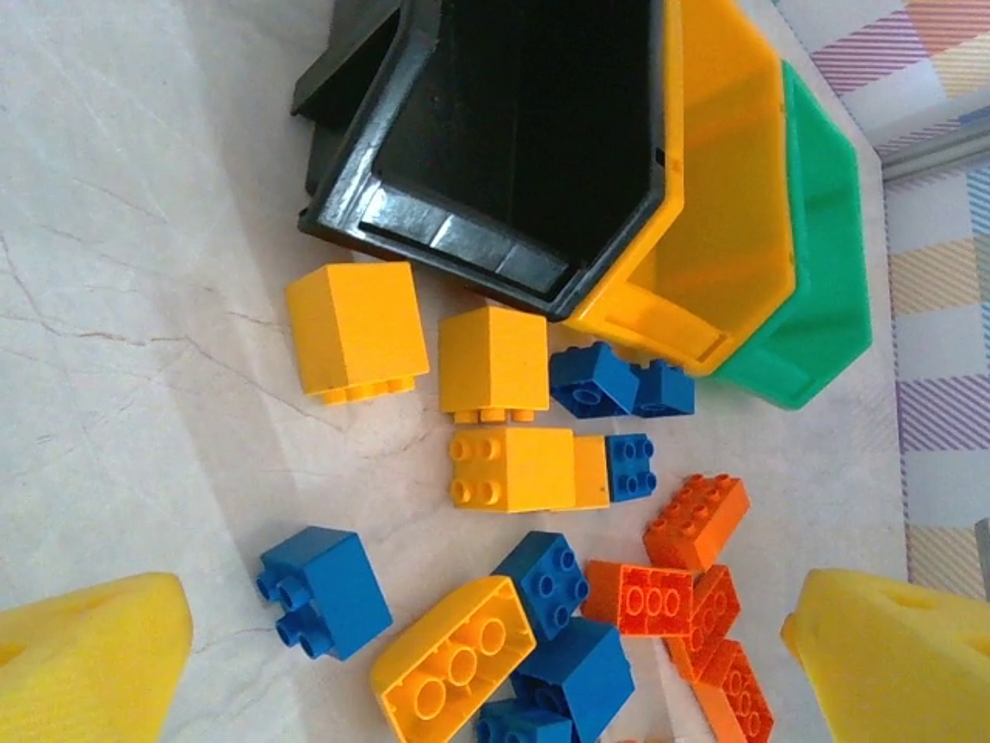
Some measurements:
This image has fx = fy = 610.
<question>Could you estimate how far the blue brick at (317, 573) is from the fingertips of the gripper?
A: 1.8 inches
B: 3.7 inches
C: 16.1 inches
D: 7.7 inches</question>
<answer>B</answer>
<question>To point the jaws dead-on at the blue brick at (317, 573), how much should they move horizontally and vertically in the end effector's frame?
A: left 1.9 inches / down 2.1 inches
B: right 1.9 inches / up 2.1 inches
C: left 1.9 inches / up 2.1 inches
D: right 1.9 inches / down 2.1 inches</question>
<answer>A</answer>
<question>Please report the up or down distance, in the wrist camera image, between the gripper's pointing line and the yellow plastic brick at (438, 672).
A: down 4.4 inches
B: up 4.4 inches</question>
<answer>A</answer>
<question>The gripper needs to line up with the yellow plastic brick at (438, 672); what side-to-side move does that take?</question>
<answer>left 0.7 inches</answer>
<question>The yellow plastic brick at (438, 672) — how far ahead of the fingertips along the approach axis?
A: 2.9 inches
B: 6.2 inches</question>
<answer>A</answer>
